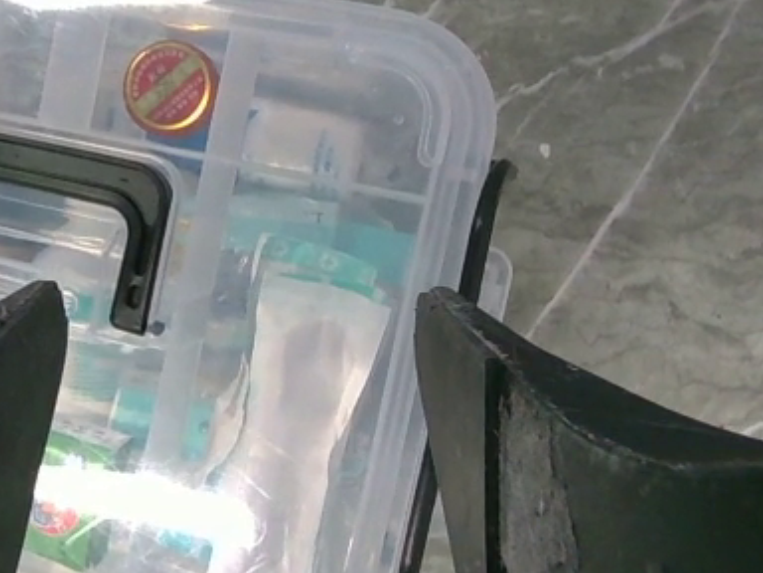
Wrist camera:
In the image, going from the black top handle to the green box @ (72, 530), is the direction up or down?
Down
Is the red-gold round cap @ (169, 86) over 2 in across? (Y/N)
N
To end up at the red-gold round cap @ (169, 86), should the black top handle be nudged left or right?
Right
To bring the red-gold round cap @ (169, 86) over to the green box @ (72, 530), does the robot need to move it down or up in the image?
Down
